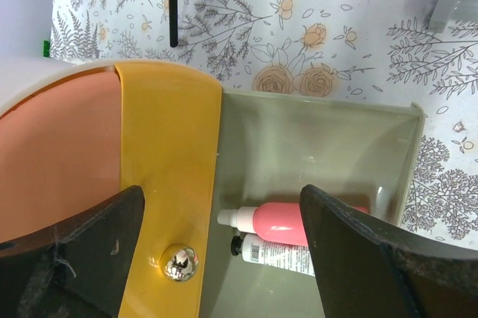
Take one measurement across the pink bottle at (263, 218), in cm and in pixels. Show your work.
Physical size ≈ 3.0 cm
Edges: (261, 238), (265, 202)
Size in the image = √((265 − 261)² + (238 − 202)²) = 36 px
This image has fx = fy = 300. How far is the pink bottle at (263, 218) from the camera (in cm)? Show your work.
Distance = focal length × physical size ÷ size in the image = 300 × 3.0 ÷ 36 = 25.0 cm
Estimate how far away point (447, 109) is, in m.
0.21
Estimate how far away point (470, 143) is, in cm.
20.7
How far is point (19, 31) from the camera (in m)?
0.46
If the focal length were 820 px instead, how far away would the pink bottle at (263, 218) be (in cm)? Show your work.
Distance = focal length × physical size ÷ size in the image = 820 × 3.0 ÷ 36 = 68.3 cm
